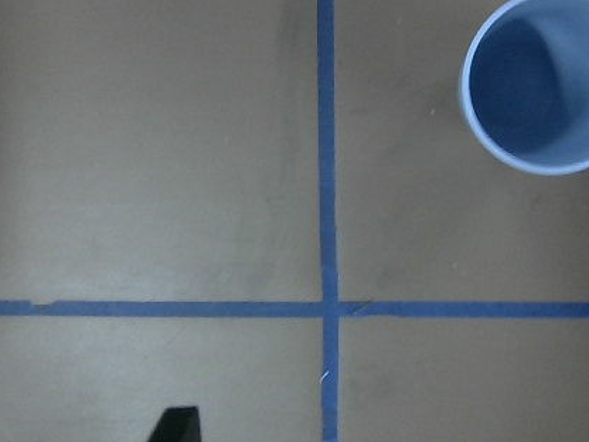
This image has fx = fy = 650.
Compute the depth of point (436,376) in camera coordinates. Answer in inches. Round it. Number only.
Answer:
16
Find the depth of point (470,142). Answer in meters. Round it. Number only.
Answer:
0.38
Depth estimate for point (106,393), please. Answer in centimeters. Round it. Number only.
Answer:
44
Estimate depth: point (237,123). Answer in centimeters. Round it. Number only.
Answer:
40
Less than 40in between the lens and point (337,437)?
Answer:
Yep.
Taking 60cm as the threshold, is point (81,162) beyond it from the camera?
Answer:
Nope.
